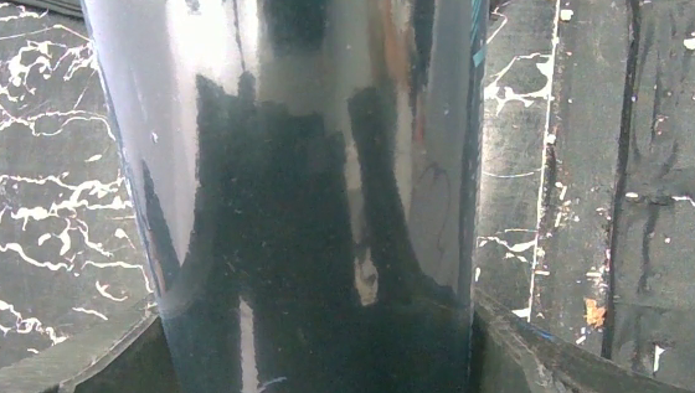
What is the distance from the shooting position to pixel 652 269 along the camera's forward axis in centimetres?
25.3

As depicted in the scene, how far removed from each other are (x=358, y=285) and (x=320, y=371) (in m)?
0.017

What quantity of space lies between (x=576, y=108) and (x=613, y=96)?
0.018m

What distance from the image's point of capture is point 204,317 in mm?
85

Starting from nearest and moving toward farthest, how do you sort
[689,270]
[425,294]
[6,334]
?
[425,294] → [689,270] → [6,334]

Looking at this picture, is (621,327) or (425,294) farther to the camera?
(621,327)

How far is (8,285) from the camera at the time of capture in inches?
14.82

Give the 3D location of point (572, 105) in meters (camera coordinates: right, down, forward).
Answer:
(0.114, -0.046, 0.279)

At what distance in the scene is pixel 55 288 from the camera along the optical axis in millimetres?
362

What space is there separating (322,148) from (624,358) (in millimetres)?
237

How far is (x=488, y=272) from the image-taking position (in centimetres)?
27.2

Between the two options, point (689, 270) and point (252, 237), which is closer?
point (252, 237)

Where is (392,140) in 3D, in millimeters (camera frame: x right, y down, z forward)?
(6, -7, 74)

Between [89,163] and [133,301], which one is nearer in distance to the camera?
[133,301]

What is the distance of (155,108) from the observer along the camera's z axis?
0.073m

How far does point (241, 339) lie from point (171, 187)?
0.026 meters

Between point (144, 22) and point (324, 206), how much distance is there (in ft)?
0.108

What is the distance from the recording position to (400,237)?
7.9 cm

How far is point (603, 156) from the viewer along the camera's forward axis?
0.885 ft

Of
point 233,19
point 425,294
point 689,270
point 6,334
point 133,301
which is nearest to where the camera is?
point 233,19

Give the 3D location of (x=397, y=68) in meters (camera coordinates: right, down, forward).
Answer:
(0.006, -0.016, 0.071)

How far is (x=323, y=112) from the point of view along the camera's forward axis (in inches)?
2.74

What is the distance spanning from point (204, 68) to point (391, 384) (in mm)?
58
